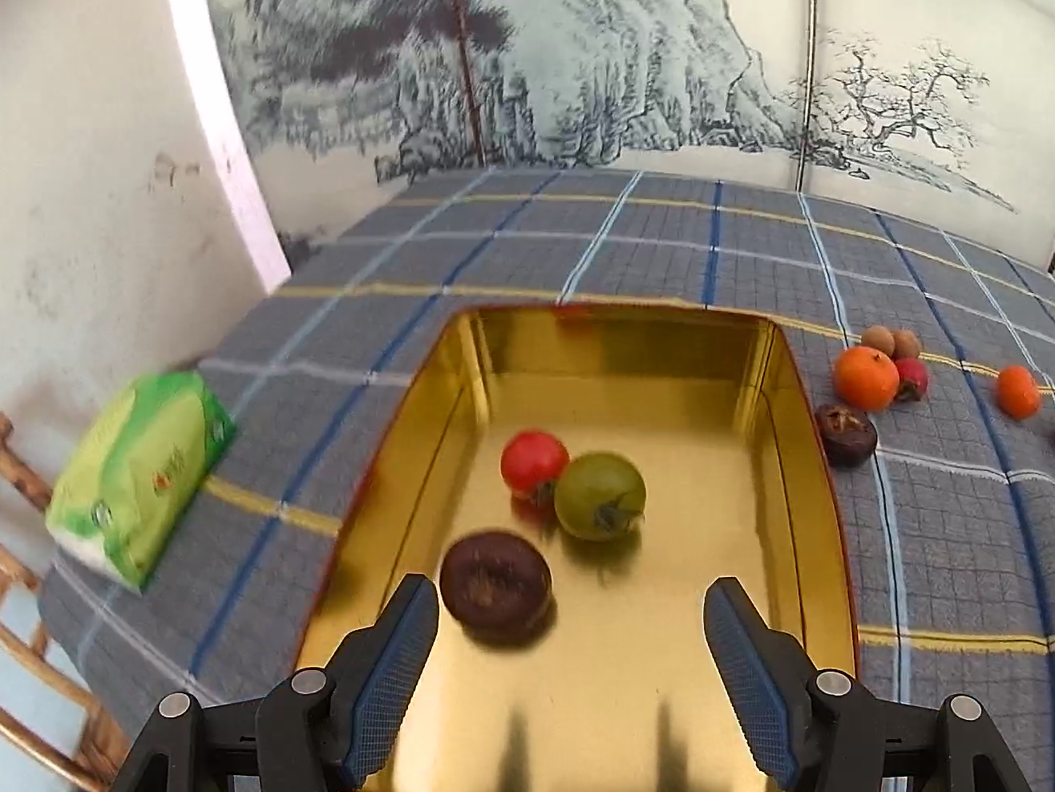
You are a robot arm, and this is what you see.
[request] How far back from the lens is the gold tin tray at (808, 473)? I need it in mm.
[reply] 188 mm.
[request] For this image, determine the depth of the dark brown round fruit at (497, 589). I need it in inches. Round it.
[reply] 7 in.
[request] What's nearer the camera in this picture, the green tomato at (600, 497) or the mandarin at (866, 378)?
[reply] The green tomato.
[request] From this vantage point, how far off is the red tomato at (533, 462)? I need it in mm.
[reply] 213 mm.
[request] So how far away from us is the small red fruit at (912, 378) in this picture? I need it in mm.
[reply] 243 mm.
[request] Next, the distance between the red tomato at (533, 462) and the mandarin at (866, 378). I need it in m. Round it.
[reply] 0.19 m.
